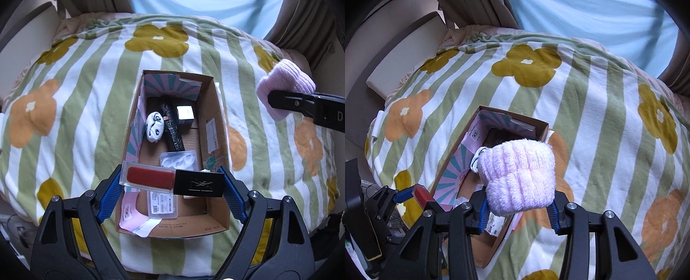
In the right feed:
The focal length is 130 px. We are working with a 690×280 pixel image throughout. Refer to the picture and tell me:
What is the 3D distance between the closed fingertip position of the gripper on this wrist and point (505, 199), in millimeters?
49

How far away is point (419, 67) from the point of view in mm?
540

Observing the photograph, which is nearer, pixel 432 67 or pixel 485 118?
pixel 485 118

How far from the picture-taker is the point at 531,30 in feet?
2.09

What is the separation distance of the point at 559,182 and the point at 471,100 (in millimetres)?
339

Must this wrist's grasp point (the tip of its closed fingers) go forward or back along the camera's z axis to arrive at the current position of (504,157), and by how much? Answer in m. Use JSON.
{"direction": "back", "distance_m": 0.039}

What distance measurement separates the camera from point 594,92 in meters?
0.33

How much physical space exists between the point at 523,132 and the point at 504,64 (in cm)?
30.2

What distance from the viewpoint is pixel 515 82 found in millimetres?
392

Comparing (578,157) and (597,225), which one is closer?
(597,225)

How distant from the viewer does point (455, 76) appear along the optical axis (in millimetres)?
447

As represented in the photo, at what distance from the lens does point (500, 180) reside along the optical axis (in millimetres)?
87

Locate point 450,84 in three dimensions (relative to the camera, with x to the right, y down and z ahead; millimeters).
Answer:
(-249, -218, 424)

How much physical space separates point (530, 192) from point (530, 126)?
0.21 metres

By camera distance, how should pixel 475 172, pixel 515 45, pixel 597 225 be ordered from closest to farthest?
pixel 597 225 → pixel 475 172 → pixel 515 45

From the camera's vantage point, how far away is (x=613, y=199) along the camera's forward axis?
0.796 feet

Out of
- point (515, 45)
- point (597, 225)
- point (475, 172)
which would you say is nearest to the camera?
point (597, 225)

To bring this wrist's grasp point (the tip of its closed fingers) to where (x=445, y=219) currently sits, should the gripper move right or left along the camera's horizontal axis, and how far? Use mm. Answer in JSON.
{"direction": "left", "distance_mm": 47}

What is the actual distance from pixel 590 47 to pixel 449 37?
33.12 inches

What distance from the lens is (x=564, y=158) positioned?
30.3cm

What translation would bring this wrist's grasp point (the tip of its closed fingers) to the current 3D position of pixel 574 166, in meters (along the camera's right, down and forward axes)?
(0.136, 0.020, 0.164)

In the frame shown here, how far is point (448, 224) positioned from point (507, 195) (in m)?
0.04

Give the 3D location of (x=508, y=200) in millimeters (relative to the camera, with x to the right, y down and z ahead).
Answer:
(-5, 38, 80)

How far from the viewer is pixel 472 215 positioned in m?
0.07

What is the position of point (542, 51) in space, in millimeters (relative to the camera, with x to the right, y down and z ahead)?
(103, -363, 432)

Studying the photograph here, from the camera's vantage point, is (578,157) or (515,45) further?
(515,45)

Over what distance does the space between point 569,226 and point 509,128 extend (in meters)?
0.28
